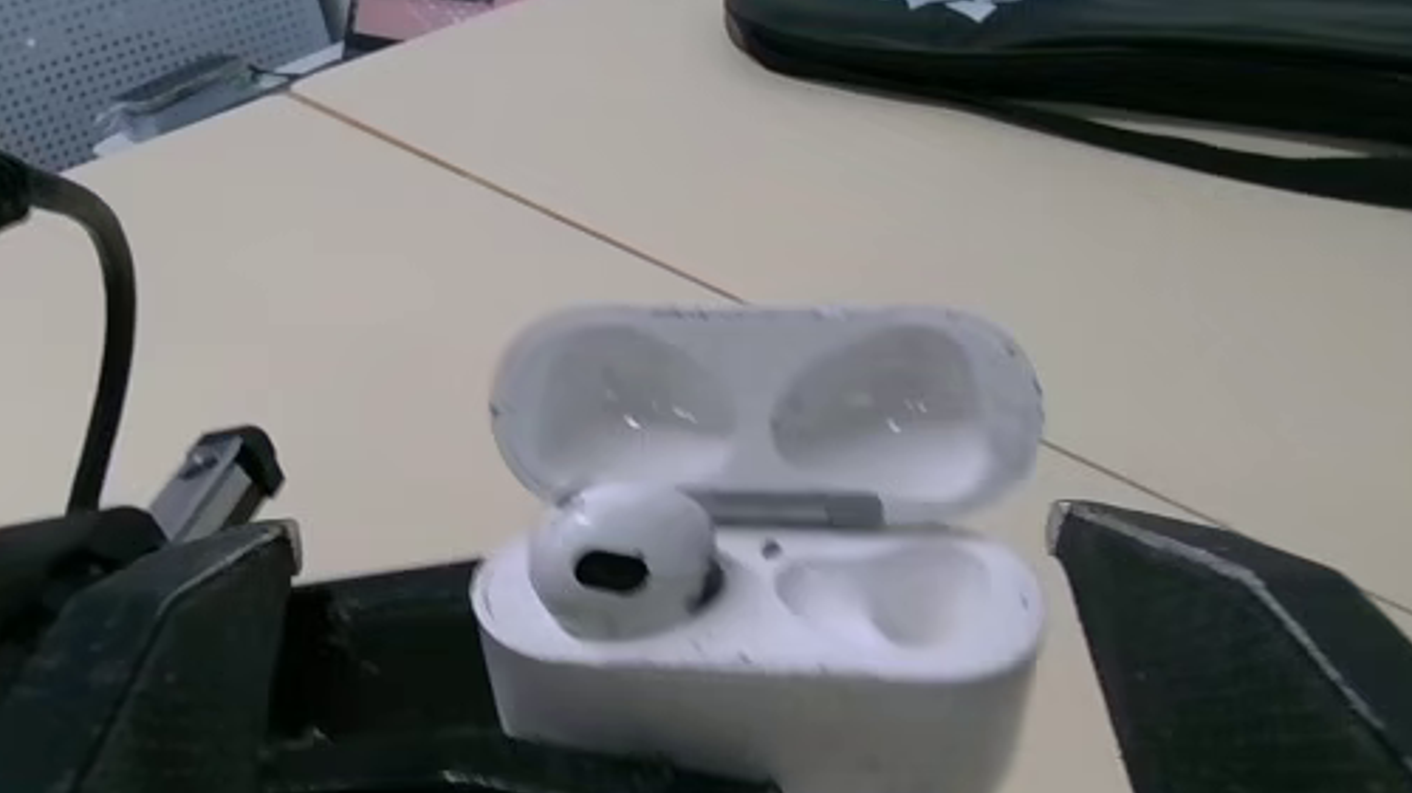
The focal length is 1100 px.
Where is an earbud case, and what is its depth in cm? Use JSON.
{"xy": [851, 673], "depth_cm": 9.0}
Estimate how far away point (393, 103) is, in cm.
65.5
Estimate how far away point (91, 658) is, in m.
0.070
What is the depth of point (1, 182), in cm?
14.4
